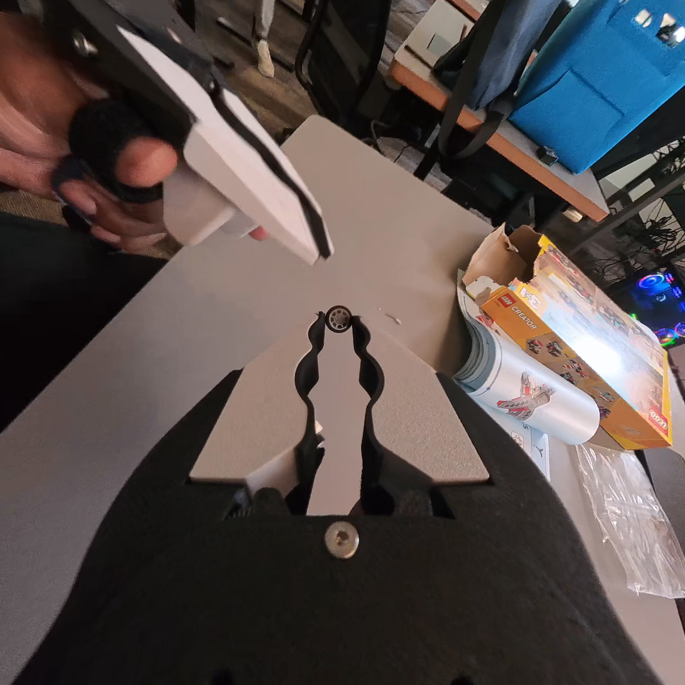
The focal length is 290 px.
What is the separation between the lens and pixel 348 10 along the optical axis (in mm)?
1043

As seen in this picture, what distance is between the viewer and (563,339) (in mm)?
341

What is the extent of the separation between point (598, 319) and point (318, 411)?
414mm

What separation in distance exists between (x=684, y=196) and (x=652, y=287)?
0.854m

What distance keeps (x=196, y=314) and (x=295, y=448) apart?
201 millimetres

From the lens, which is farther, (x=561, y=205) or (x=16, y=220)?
(x=561, y=205)

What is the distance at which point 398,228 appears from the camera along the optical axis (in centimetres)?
39.2

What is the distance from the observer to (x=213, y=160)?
4.35 inches

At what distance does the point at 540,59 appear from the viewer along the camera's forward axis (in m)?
0.853

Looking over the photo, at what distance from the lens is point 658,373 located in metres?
0.393

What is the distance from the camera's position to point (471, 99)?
2.458 feet

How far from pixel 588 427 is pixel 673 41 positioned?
3.168ft

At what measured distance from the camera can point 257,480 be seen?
6.4 centimetres

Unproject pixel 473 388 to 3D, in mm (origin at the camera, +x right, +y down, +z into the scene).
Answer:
(126, 44, 276)

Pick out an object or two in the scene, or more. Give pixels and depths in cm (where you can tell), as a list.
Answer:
- curled instruction booklet (519, 396): 26.4 cm
- grey hub (338, 318): 15.1 cm
- yellow lego box (578, 344): 34.8 cm
- clear plastic bag (630, 519)
- small white scrap (392, 318): 31.5 cm
- grey table (389, 207): 40.6 cm

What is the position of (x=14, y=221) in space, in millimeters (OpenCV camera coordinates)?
(-303, -112, 265)

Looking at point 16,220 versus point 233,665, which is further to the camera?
point 16,220

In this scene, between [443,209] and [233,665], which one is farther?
[443,209]
